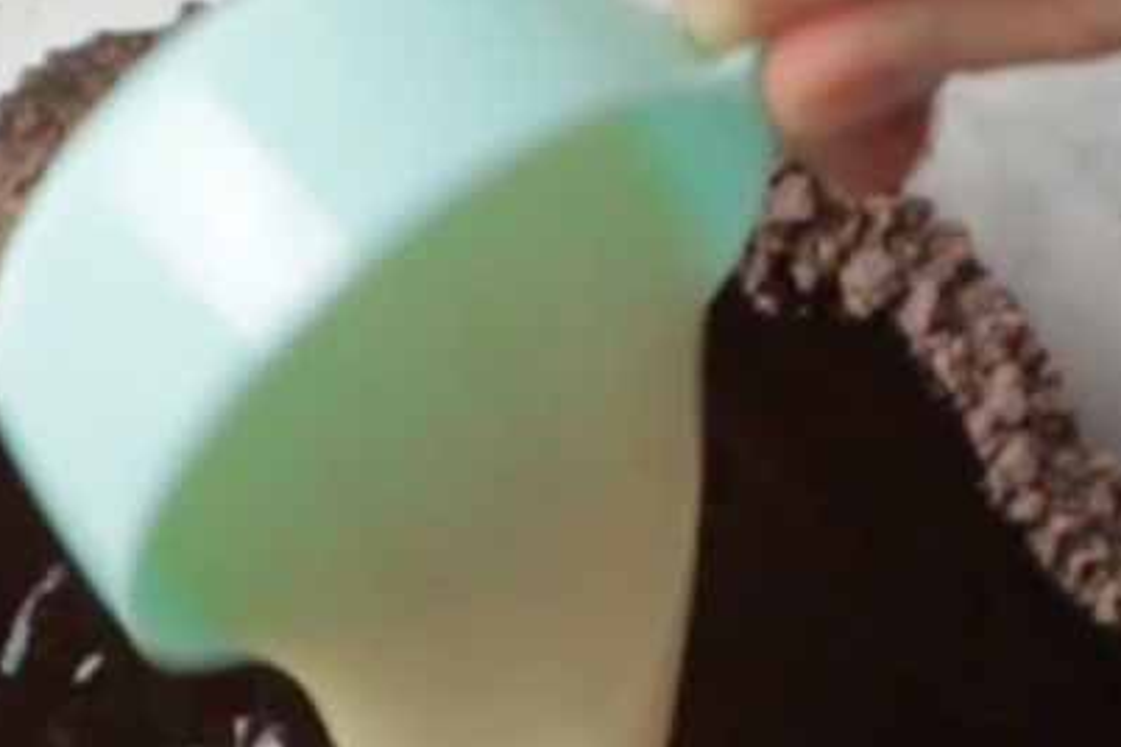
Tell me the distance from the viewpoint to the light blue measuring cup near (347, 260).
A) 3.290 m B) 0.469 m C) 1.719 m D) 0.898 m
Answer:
B
